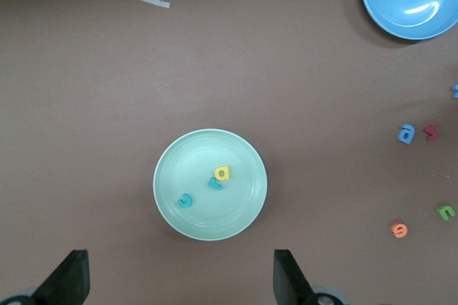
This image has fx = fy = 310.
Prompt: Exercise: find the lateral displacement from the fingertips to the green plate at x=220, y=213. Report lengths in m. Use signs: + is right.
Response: +0.042

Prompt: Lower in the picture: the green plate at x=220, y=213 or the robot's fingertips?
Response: the robot's fingertips

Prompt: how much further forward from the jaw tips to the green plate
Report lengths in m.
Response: 0.392

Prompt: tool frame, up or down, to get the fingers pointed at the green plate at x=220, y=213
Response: down

